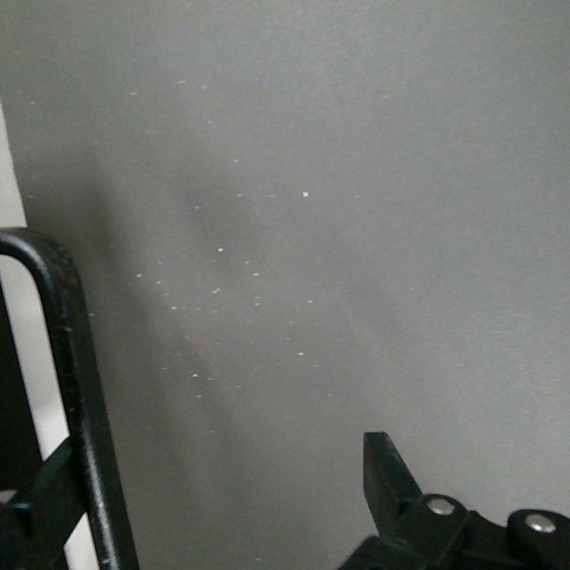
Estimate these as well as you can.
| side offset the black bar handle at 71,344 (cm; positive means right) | -4.1 |
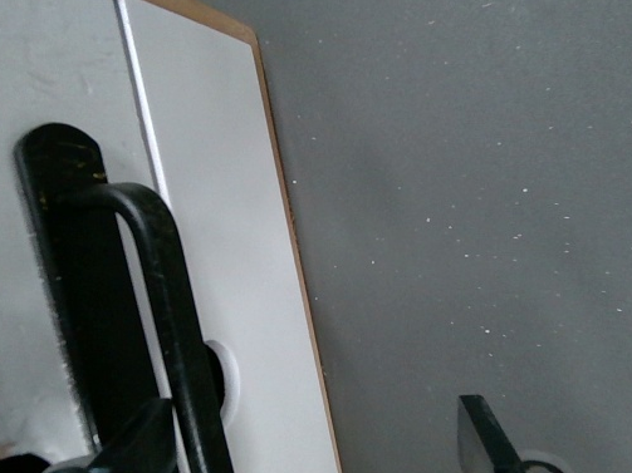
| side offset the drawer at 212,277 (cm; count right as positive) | -4.7 |
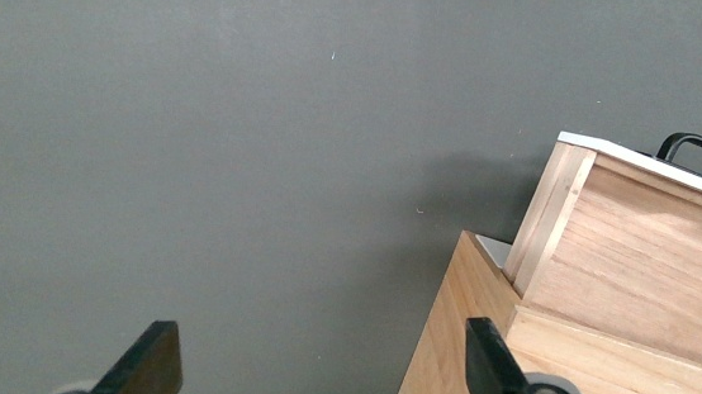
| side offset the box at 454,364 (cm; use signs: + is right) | +10.5 |
